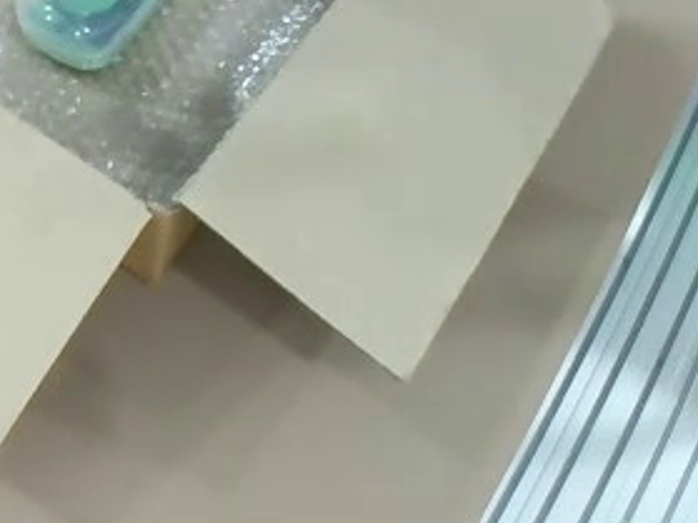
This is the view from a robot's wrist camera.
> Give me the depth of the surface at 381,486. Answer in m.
0.439 meters.
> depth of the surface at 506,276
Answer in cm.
49.0 centimeters.
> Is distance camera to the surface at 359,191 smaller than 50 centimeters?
Yes.
